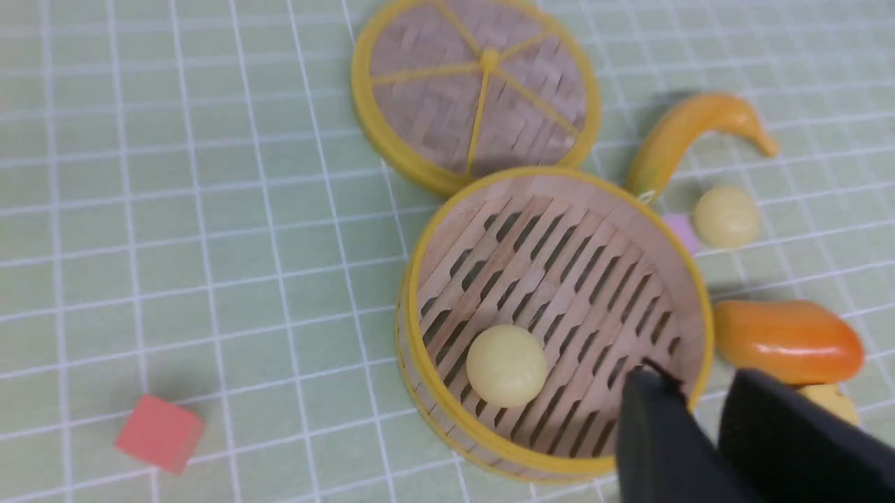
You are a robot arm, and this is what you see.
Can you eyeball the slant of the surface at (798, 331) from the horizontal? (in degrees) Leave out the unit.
7
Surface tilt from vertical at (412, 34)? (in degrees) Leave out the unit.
77
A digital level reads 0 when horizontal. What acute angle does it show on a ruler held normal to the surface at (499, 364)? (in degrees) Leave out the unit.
80
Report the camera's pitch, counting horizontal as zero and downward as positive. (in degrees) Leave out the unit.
64
